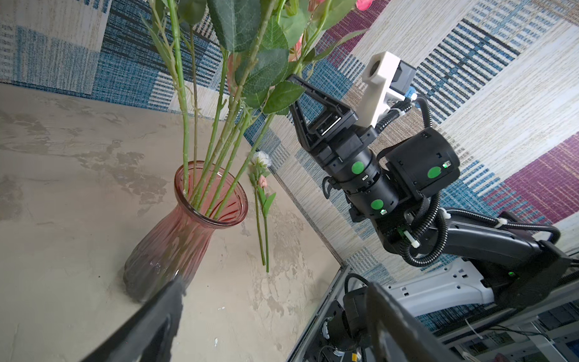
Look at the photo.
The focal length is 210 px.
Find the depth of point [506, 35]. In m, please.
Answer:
~0.557 m
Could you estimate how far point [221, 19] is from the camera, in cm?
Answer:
~17.1 cm
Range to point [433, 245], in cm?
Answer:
~32.1 cm
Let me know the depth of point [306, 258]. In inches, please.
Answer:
~26.3 in
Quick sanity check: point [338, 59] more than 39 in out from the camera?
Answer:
no
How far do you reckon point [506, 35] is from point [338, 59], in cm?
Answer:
~42.3 cm
